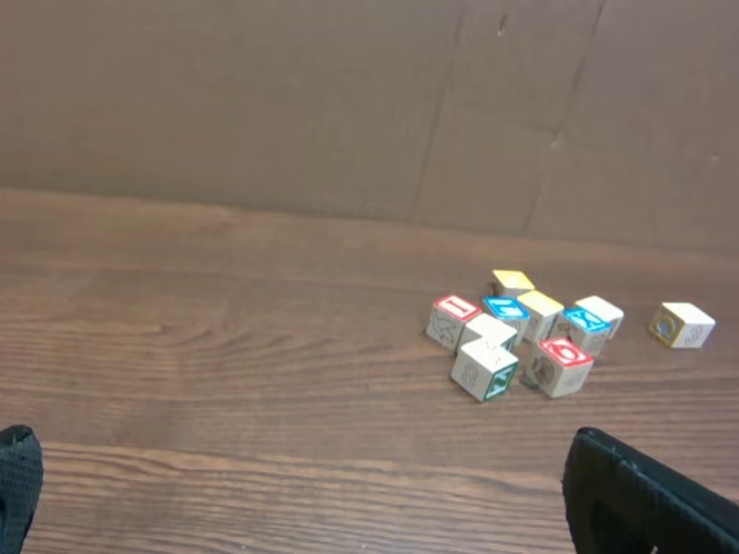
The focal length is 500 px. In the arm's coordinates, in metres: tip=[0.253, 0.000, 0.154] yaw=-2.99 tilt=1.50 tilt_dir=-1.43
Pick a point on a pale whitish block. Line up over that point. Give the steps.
Pale whitish block: pixel (484, 370)
Spot straight below the gripper: below the picture
Error right in the picture ≈ 0.148 m
Error up in the picture ≈ 0.204 m
Picture right, in the arm's axes = (cos(yaw), sin(yaw)) = (cos(-2.99), sin(-2.99)) = (-0.989, -0.151)
Picture up, in the arm's axes = (-sin(yaw), cos(yaw)) = (0.151, -0.989)
Move = error right × picture right + error up × picture up = 0.148 × (-0.989, -0.151) + 0.204 × (0.151, -0.989) = (-0.116, -0.224) m
Goal = tip + move = (0.253, 0.000) + (-0.116, -0.224) = (0.137, -0.224) m
Length of the move = √((-0.116)² + (-0.224)²) = 0.252 m
Lined up to begin with (within 0.02 m)? 0.252 ≥ 0.02, so no
